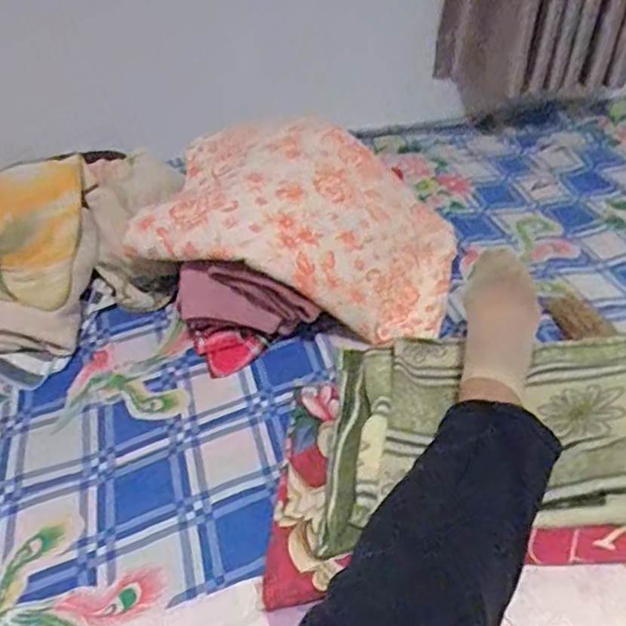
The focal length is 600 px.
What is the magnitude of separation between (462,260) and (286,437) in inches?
19.87

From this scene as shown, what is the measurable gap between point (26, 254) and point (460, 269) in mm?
663

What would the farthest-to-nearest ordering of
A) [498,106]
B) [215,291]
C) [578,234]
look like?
[498,106] → [578,234] → [215,291]

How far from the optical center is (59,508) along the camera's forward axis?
64.6cm

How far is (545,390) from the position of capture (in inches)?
28.76

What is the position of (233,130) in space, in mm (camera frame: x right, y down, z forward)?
(-132, -303, 1001)

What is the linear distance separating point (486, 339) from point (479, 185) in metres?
0.660

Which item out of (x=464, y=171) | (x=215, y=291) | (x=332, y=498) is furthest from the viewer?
(x=464, y=171)

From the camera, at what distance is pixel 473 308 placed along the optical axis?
2.328 ft

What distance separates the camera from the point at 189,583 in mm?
574

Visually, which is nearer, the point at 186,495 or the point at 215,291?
the point at 186,495

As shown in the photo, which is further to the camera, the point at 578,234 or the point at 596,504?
the point at 578,234

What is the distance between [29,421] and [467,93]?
51.31 inches

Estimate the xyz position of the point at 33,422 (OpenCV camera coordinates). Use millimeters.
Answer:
(-340, 133, 736)

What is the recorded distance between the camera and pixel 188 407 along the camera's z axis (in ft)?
2.496

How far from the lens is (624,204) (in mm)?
1206

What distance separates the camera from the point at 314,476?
656 millimetres

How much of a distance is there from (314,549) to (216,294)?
0.370m

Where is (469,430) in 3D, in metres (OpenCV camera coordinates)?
(0.148, 0.111, 0.570)

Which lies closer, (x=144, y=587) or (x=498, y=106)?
(x=144, y=587)

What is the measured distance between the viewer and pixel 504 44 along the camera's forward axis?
1.432m

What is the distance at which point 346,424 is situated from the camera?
2.310ft

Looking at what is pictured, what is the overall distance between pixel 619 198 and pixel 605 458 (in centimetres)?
81.5
